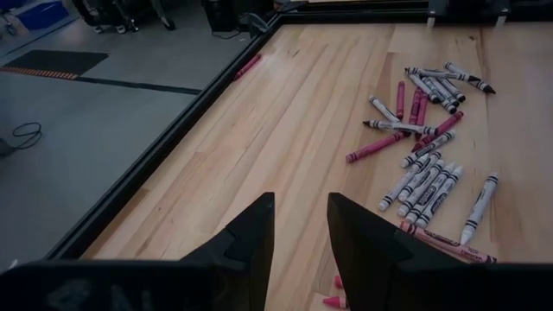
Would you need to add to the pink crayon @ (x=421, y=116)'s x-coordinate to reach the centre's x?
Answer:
no
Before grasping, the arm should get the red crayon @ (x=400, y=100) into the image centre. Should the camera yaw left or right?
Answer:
right
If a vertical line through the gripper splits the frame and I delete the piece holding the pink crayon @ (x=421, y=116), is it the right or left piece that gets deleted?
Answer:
right
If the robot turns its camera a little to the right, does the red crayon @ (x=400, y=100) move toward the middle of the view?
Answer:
yes
